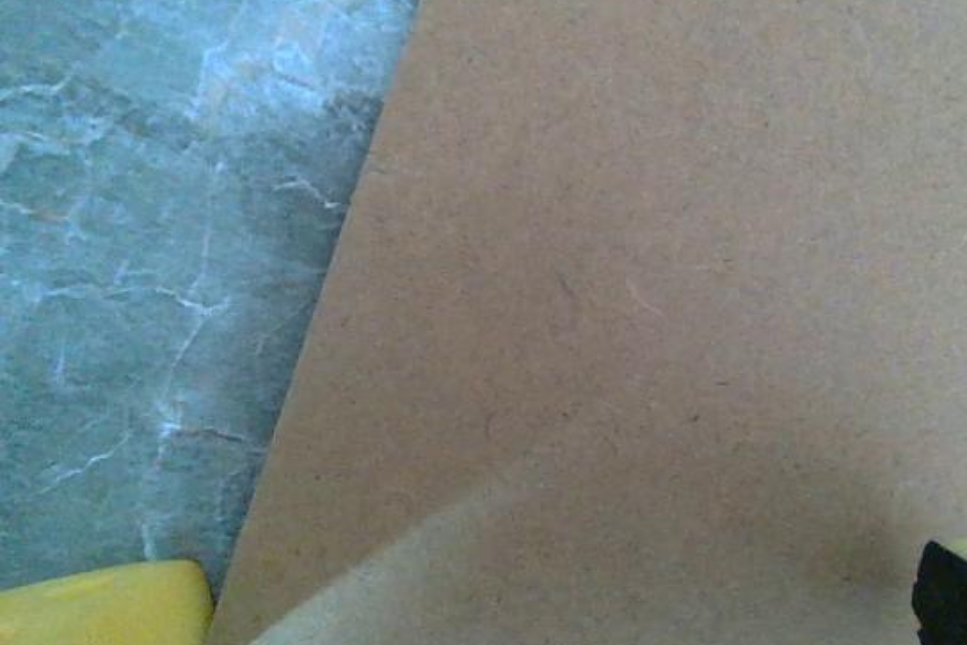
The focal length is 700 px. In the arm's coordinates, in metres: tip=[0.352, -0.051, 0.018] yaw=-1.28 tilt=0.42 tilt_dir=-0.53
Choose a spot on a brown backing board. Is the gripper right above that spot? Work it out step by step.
Brown backing board: pixel (733, 288)
Going straight down, the gripper lands at: (557, 557)
Error right in the picture ≈ 0.027 m
Error up in the picture ≈ 0.037 m
Picture right, in the arm's axes = (cos(yaw), sin(yaw)) = (cos(-1.28), sin(-1.28)) = (0.287, -0.958)
Picture up, in the arm's axes = (-sin(yaw), cos(yaw)) = (0.958, 0.287)
Move = error right * picture right + error up * picture up = 0.027 * (0.287, -0.958) + 0.037 * (0.958, 0.287) = (0.043, -0.015) m
Target = tip + move = (0.352, -0.051) + (0.043, -0.015) = (0.395, -0.066) m
Distance to move = sqrt(0.043^2 + (-0.015)^2) = 0.046 m
Lined up (within 0.02 m)? 0.046 >= 0.02, so no
